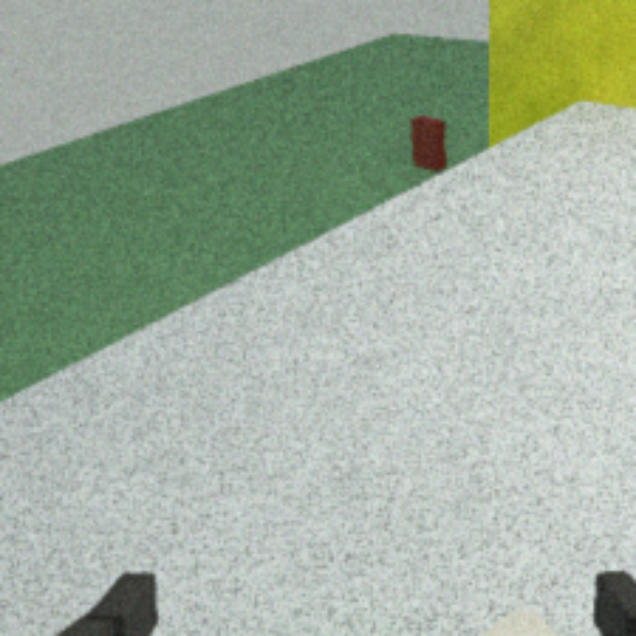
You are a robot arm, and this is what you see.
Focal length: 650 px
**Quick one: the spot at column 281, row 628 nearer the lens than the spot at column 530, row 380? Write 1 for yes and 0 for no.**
1

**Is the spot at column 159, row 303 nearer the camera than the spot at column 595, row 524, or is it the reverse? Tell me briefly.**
Going with the spot at column 595, row 524.

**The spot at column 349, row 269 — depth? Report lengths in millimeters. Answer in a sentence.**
I'd say 883mm.

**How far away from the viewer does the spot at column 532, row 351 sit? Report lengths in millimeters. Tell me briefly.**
About 673mm.

